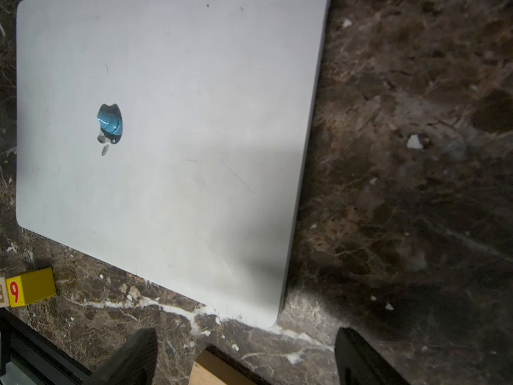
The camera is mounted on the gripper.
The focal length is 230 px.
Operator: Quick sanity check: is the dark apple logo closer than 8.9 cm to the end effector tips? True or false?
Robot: False
